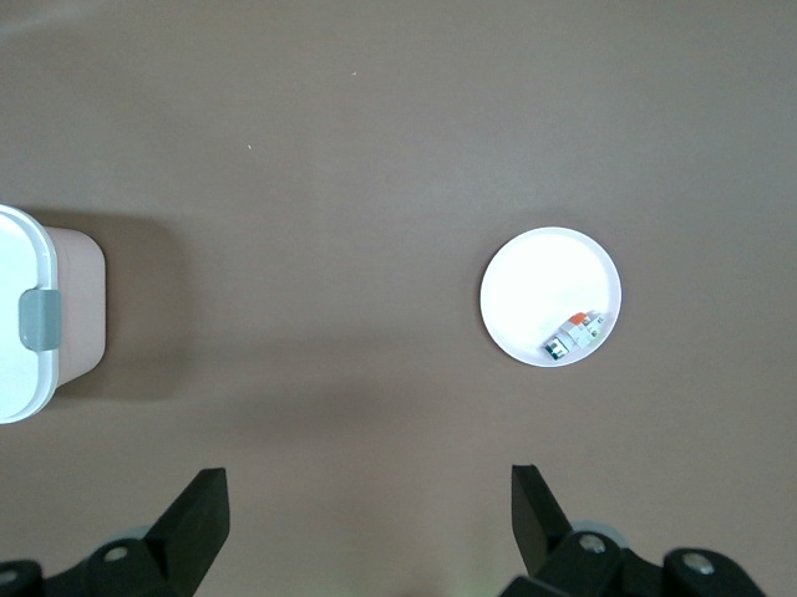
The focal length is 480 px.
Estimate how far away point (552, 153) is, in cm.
63.1
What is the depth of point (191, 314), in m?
0.660
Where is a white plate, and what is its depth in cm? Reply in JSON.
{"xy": [552, 274], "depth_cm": 64.2}
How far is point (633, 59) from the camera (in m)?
0.618
